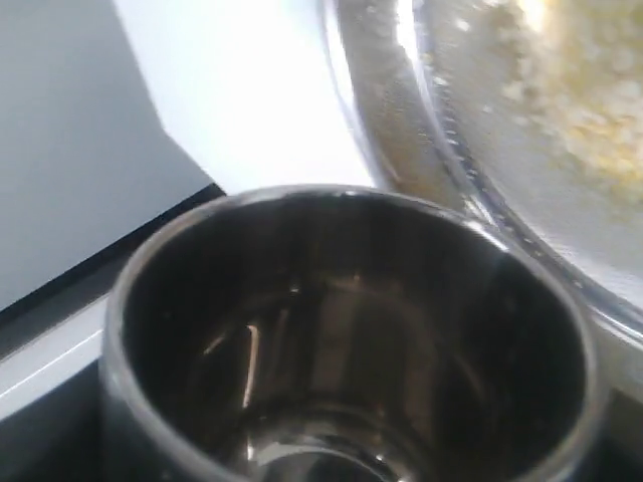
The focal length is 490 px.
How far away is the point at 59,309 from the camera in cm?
72.7

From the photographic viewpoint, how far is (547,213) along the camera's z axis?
212 millimetres

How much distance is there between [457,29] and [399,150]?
5.4 cm

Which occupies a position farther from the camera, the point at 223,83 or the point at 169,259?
the point at 223,83

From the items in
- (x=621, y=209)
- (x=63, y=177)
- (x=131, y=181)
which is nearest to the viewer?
(x=621, y=209)

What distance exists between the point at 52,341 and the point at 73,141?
0.280 metres

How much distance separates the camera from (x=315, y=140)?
1.164 ft

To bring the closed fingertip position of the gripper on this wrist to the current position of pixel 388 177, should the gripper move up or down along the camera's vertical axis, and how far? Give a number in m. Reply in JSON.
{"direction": "up", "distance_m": 0.050}

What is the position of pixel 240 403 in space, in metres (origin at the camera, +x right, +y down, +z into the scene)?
(-0.020, 0.046, 0.123)

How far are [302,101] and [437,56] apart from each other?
14.8 centimetres

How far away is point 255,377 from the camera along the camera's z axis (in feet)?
0.406

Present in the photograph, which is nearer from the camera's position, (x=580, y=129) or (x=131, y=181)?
(x=580, y=129)

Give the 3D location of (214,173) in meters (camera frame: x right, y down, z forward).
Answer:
(-0.140, -0.061, 0.660)

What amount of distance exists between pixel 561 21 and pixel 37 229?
0.714m

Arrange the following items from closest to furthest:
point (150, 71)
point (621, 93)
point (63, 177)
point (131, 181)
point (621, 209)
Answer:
point (621, 93), point (621, 209), point (150, 71), point (63, 177), point (131, 181)

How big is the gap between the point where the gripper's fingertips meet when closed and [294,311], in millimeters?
12

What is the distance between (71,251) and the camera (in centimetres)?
75.2

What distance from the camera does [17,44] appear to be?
56.5cm

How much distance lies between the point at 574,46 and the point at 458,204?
0.088 metres

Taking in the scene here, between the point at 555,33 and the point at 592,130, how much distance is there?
3.4 cm

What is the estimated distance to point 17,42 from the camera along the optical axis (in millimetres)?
564

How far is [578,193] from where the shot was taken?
0.194m

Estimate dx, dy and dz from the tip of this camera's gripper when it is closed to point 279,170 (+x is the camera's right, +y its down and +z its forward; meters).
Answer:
(-0.038, -0.076, 0.328)

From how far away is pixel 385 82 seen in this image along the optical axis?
0.678 feet

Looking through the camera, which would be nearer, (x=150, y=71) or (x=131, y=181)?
(x=150, y=71)

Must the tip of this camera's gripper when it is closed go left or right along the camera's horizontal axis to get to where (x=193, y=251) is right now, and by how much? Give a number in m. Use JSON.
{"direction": "left", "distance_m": 0.027}

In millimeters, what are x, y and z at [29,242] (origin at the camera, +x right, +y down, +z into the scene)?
(-402, 33, 692)
